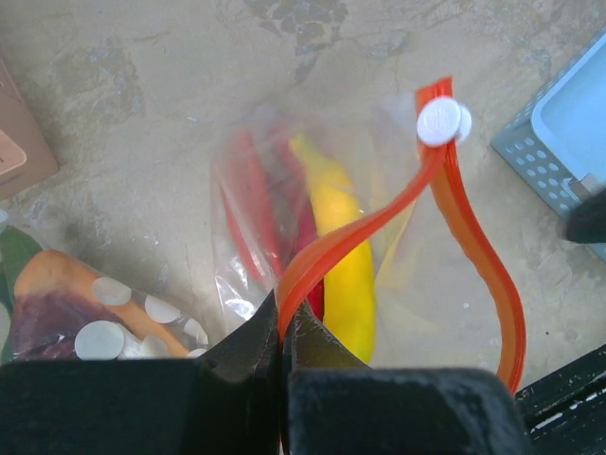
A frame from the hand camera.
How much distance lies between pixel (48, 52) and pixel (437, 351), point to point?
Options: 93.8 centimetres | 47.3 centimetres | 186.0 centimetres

47.3 centimetres

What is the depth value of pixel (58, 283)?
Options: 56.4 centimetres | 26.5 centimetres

26.5 centimetres

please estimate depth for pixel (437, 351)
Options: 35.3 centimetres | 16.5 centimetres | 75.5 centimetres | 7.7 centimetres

35.3 centimetres

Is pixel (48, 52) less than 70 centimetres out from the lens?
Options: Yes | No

Yes

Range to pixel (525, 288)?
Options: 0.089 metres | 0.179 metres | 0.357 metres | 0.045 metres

0.357 metres

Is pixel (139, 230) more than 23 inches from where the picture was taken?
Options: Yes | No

No

